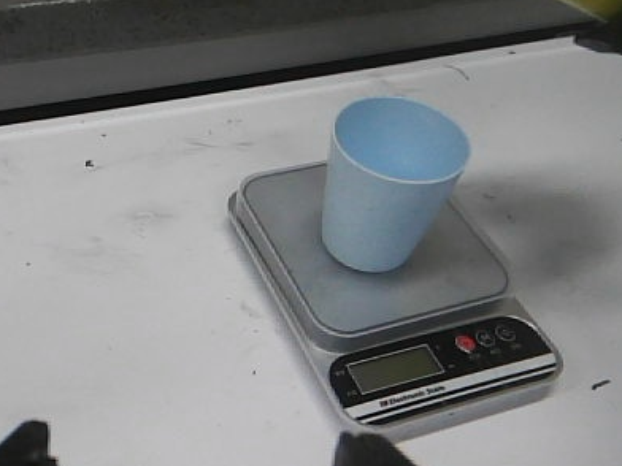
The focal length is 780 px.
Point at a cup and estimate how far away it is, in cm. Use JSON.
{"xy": [399, 154], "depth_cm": 45.8}
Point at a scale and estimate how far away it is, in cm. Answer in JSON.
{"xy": [424, 346], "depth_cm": 45.7}
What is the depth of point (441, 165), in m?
0.43
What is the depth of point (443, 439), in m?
0.44
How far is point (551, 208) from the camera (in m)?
0.59
